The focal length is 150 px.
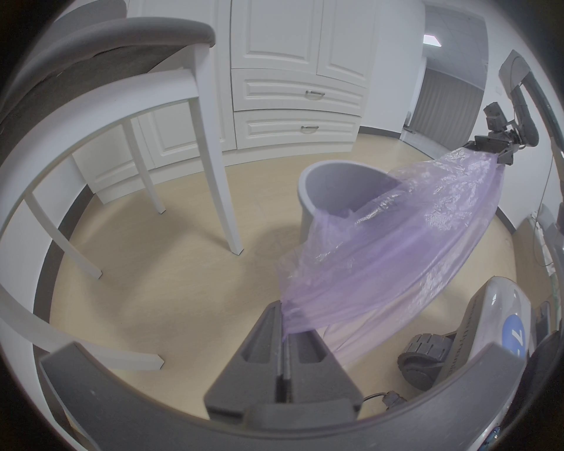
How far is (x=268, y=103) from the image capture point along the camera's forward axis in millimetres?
565

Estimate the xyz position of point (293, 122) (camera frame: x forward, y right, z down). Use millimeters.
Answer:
(678, 61, -526)

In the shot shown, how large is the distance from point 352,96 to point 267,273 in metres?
1.004

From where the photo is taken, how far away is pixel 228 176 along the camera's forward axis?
0.666 m

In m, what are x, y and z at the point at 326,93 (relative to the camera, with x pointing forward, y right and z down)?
(0.605, 0.229, -0.677)

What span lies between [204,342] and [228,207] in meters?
0.279

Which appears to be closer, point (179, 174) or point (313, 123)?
point (179, 174)

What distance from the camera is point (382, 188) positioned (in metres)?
0.265

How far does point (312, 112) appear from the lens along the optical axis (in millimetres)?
667

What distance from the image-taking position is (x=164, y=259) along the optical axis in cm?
35.9

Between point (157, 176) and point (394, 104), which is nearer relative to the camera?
point (157, 176)

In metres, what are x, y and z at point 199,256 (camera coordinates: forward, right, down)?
(0.376, -0.223, 0.083)

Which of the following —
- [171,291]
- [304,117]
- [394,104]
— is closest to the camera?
[171,291]

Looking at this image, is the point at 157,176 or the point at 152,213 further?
the point at 157,176

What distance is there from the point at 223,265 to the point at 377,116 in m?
2.199

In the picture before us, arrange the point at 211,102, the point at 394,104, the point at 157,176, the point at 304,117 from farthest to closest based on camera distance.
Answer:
the point at 394,104, the point at 304,117, the point at 157,176, the point at 211,102

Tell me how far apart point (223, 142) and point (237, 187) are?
0.825ft

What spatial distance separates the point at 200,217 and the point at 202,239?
9.9cm

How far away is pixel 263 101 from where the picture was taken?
1.806 ft

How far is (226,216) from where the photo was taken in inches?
11.17

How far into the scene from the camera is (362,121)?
55.11 inches

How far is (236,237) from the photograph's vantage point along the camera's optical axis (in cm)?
34.4

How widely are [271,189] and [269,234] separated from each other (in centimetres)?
23.0
